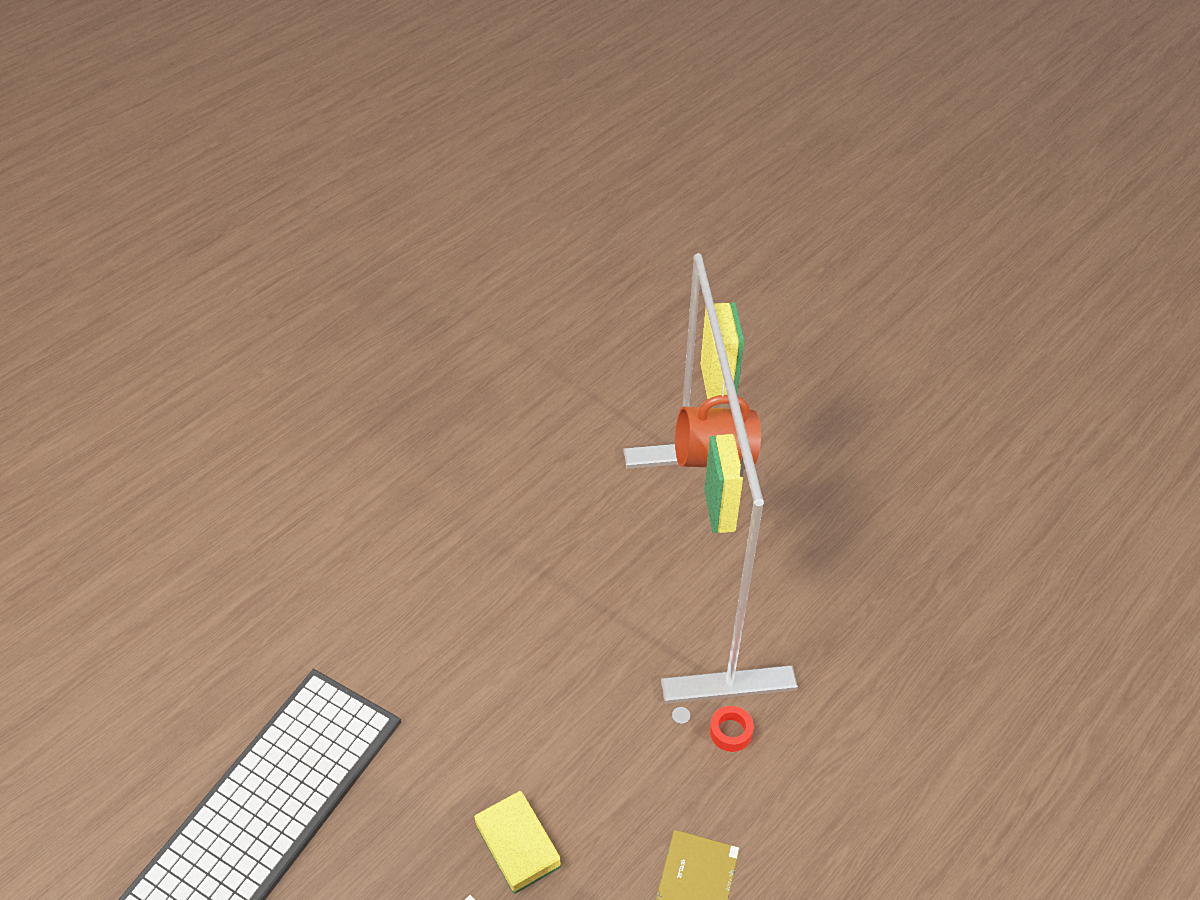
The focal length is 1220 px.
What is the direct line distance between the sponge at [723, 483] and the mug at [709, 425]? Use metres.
They're about 0.10 metres apart.

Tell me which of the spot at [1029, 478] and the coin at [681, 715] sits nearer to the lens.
The coin at [681, 715] sits closer.

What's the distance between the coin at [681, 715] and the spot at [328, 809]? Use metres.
Roughly 0.42 metres in a straight line.

